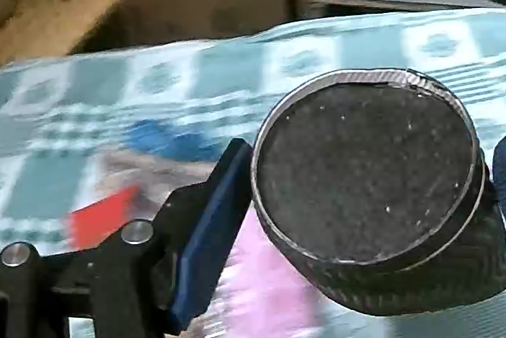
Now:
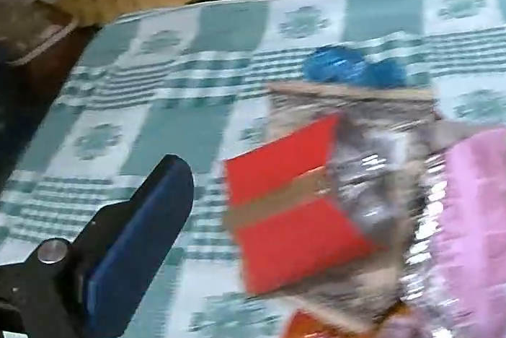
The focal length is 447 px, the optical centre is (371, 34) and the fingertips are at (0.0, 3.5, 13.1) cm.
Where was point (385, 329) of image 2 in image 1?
out of view
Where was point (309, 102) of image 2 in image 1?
[123, 169]
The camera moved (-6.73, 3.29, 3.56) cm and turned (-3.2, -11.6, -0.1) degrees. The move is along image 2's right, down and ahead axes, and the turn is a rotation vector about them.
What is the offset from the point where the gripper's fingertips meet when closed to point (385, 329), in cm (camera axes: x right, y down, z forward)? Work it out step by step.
Match in image 1: out of view, so can't triangulate
Depth ≈ 17.8 cm
Right of the camera ≈ 0.7 cm
Down from the camera ≈ 14.0 cm
Offset = (right, down, depth) - fingertips = (0.7, 14.0, 17.8) - (0.0, 3.5, 13.1) = (0.7, 10.5, 4.7) cm
Between the fingers? no
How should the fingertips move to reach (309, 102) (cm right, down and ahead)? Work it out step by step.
Match in image 1: (123, 169)
Lens distortion: too large to triangulate
Depth ≈ 23.0 cm
Right of the camera = (x - centre x) · depth / focal length = (309 - 371) · 23.0 / 447 = -3.2 cm
Down from the camera = (y - centre y) · depth / focal length = (102 - 34) · 23.0 / 447 = 3.5 cm
Offset = (right, down, depth) - fingertips = (-3.2, 3.5, 23.0) - (0.0, 3.5, 13.1) = (-3.2, 0.0, 9.9) cm
Between the fingers? no
